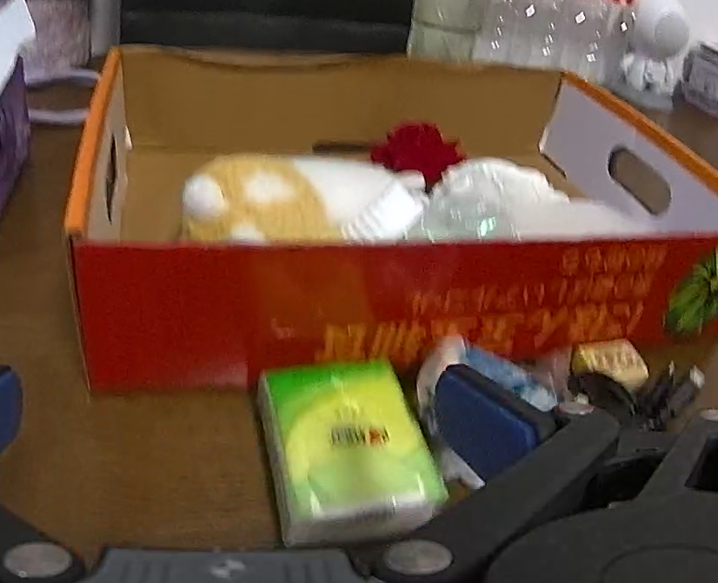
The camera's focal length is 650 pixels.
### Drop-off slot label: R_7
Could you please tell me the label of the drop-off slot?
The drop-off slot is labelled R_7.

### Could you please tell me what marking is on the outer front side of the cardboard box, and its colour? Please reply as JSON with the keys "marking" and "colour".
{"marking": "printed lettering", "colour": "orange"}

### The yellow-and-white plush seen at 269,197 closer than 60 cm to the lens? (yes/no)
yes

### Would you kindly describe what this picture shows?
An open red cardboard box holding a plush toy and other items sits on a brown table, with a green and yellow packet and small objects in front of it and a gripper at the bottom edge.

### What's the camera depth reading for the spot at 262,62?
39.1 cm

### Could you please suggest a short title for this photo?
Open Box on a Tabletop

